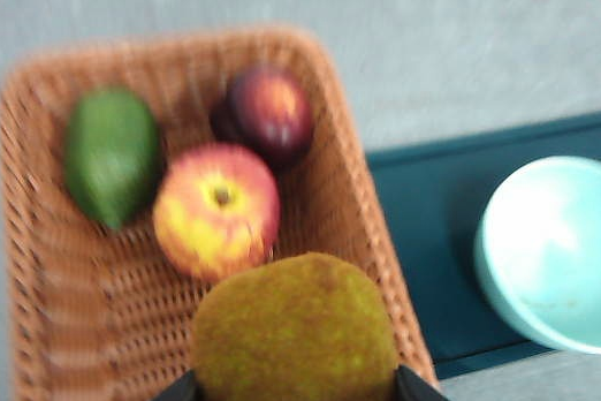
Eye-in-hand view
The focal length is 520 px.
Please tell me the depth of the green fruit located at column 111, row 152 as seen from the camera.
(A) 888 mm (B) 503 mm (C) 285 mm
C
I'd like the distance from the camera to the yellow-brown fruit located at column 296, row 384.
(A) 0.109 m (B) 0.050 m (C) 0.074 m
A
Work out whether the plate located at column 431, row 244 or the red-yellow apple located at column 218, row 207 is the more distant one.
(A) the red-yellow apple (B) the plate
B
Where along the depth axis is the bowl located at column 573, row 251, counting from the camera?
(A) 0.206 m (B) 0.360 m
B
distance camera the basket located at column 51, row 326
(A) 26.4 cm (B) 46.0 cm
A
